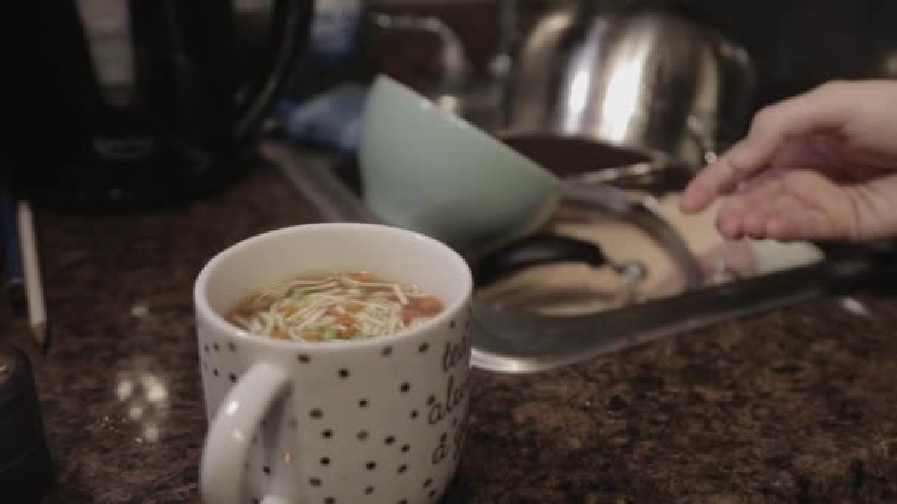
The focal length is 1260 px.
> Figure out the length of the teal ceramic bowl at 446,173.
13.5 cm.
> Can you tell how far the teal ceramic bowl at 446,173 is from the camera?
81.0 cm.
